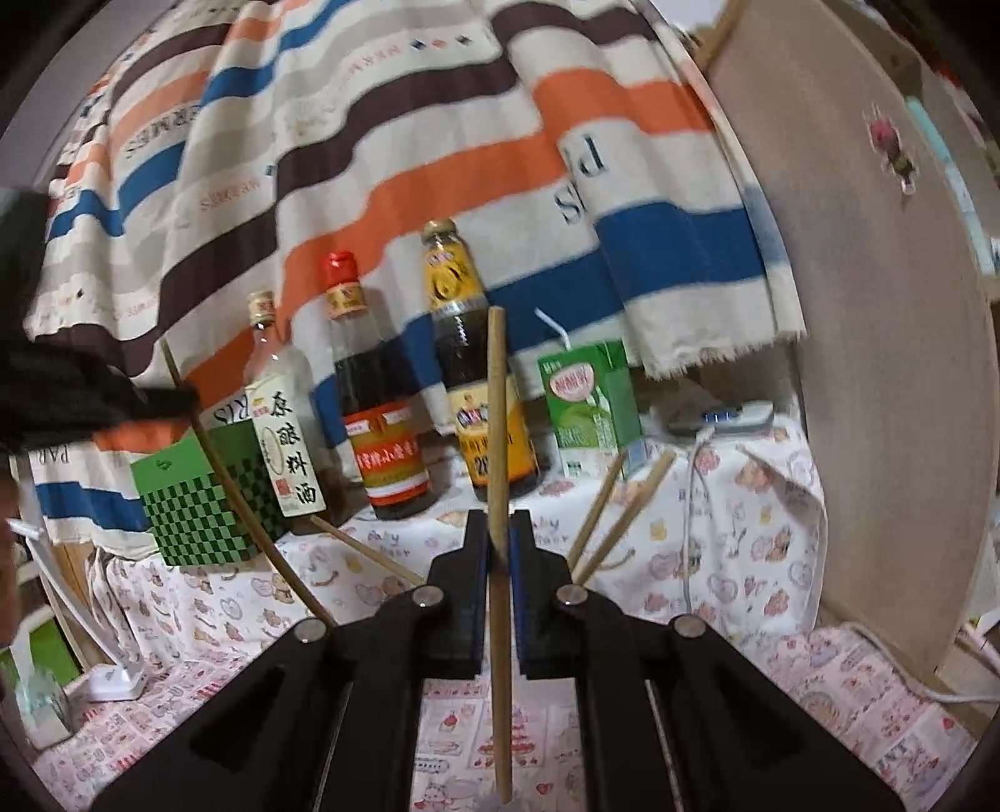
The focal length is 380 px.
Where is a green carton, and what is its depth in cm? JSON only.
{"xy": [588, 381], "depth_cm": 28.3}
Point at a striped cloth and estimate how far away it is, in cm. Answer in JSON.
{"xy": [255, 139], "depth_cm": 32.9}
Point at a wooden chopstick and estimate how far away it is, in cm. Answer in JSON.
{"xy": [640, 500], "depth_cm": 18.0}
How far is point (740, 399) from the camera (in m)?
0.34
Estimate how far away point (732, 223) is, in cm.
23.4
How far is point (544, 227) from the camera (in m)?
0.32
